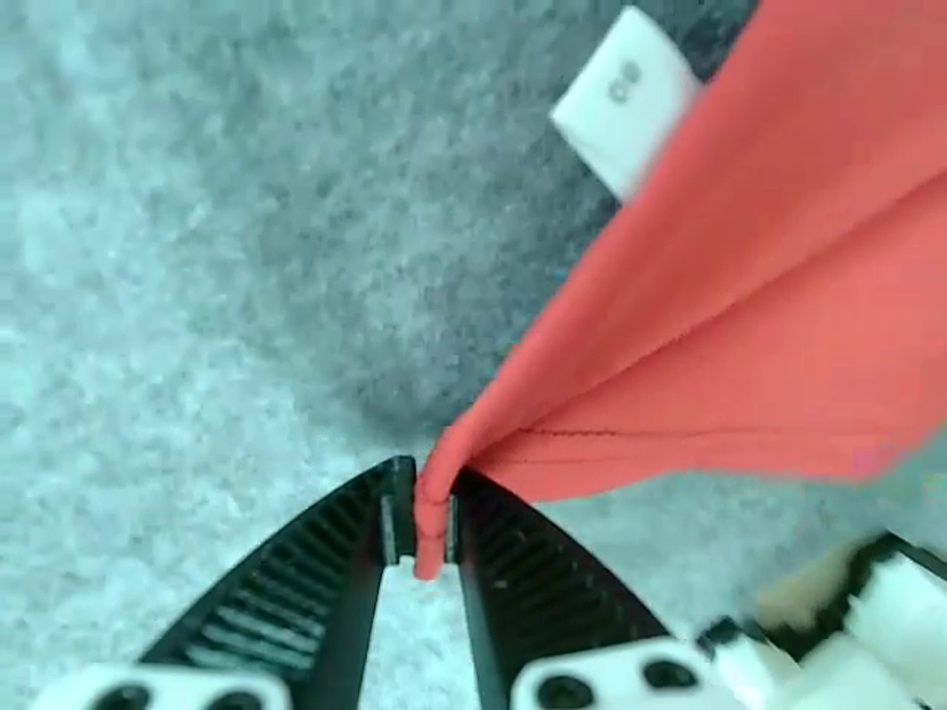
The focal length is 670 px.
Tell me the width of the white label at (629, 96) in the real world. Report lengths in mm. Roughly 16 millimeters.
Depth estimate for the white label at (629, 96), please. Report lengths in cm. Roughly 9.7 centimeters from the viewpoint.
